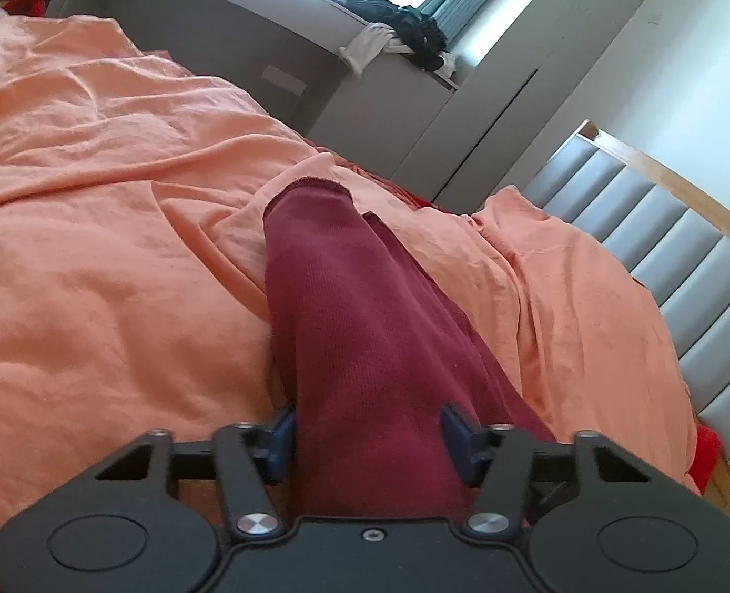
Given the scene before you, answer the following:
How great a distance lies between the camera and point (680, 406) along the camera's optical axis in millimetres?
470

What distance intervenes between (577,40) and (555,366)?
207.3 centimetres

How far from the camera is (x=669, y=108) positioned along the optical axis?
4.087 ft

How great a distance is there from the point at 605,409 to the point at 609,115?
5.855 feet

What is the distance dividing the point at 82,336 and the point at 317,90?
204.3cm

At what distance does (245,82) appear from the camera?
1.893 metres

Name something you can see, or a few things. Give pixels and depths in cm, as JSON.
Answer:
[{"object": "maroon garment", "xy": [369, 332], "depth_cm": 13.9}, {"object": "padded headboard", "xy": [685, 248], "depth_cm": 88.8}, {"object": "plain orange bedsheet", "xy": [80, 227], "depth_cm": 17.9}]

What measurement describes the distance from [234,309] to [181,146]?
26.7 centimetres

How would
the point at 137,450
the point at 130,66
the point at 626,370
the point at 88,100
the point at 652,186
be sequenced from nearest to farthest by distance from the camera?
the point at 137,450, the point at 88,100, the point at 130,66, the point at 626,370, the point at 652,186

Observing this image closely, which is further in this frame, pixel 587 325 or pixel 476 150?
pixel 476 150

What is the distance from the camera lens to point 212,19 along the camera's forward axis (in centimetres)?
159.2

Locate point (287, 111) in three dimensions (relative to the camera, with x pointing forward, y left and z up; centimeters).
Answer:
(205.0, 44.6, 106.5)

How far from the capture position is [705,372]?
0.735 metres

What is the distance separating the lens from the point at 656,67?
1.317m

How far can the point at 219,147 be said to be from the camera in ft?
1.268

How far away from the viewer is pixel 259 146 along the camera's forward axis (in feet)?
1.510

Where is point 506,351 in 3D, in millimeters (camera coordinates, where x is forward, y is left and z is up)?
(402, -152, -58)

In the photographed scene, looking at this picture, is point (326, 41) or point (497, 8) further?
point (497, 8)
